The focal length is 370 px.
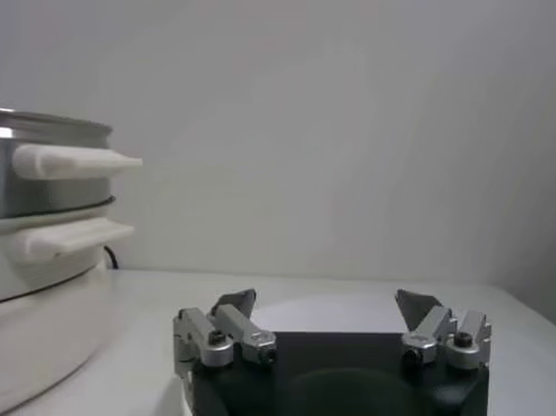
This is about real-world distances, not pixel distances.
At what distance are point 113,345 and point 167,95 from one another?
0.389 metres

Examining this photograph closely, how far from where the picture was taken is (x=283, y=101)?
0.602 m

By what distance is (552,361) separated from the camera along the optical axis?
329 millimetres

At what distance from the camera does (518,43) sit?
564 mm

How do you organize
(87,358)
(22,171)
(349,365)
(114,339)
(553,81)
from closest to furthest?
(349,365)
(22,171)
(87,358)
(114,339)
(553,81)

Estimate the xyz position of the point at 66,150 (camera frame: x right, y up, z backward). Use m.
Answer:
(-0.155, 0.042, -0.286)

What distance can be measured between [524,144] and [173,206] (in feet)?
1.978

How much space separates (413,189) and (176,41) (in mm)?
456

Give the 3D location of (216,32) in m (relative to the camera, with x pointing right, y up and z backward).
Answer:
(-0.095, 0.279, -0.596)

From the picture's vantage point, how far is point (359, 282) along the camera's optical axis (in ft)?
2.082

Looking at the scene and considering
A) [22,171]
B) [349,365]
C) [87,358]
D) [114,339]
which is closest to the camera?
[349,365]

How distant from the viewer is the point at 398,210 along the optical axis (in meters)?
0.620

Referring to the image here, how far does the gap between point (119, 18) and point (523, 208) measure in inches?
29.19

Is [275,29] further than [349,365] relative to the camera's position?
Yes

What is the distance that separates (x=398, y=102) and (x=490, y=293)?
35.5 centimetres

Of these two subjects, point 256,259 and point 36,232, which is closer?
point 36,232

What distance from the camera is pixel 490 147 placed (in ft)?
1.947

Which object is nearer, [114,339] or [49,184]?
[49,184]

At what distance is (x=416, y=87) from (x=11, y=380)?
607 millimetres

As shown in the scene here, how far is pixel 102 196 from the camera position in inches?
14.34

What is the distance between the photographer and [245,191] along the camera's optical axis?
2.069 ft

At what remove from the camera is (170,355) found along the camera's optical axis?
0.384 metres

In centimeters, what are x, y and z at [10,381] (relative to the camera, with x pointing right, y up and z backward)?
(-19.3, -12.6, -28.4)
